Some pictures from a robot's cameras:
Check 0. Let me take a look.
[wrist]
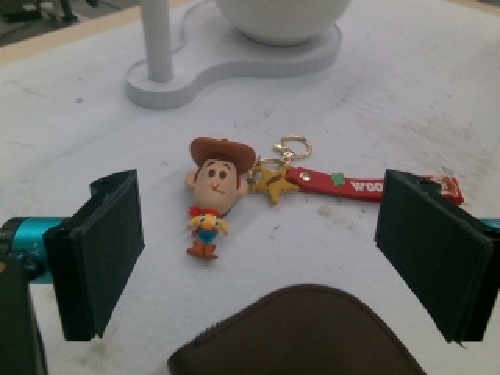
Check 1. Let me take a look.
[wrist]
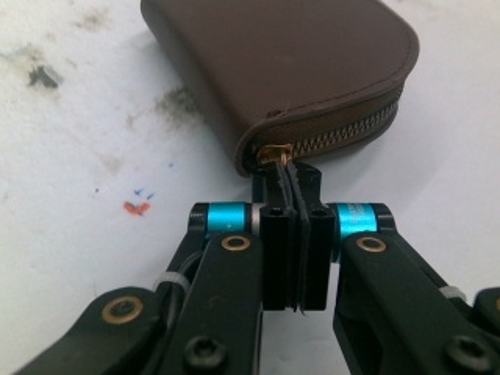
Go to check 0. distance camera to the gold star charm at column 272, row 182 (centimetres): 21.3
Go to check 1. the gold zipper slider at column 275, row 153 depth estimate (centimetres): 9.8
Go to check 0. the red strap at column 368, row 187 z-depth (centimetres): 22.0
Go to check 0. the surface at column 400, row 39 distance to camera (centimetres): 40.5
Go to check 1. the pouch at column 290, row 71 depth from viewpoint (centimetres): 11.8
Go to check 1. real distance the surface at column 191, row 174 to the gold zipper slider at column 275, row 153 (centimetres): 4.6
